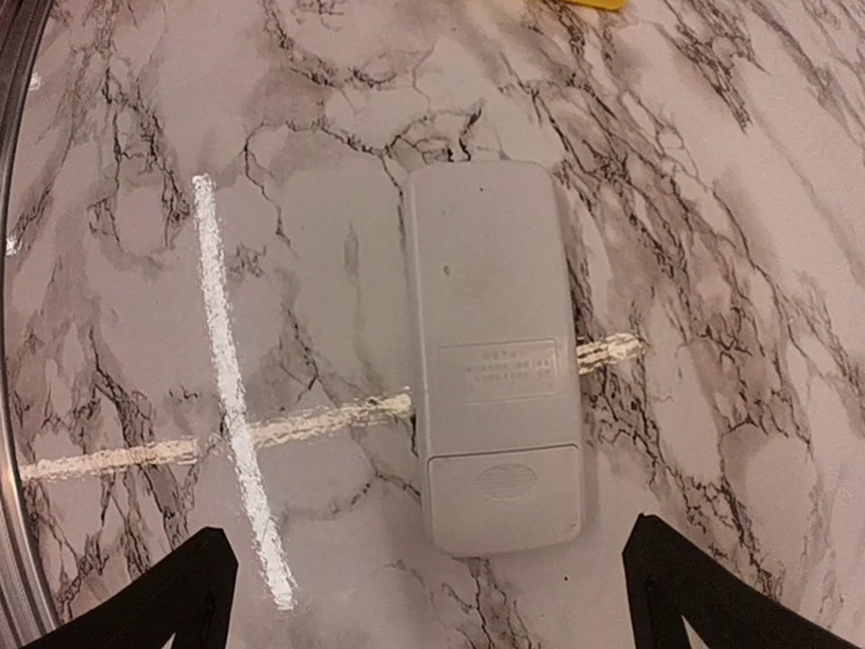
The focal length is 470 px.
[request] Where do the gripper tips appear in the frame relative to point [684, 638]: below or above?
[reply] The gripper tips appear above point [684, 638] in the frame.
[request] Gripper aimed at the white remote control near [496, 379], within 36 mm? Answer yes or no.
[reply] yes
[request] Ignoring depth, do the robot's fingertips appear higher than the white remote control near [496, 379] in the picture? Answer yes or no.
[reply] No.
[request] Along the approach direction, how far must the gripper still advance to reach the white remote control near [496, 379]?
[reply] About 60 mm, forward only.
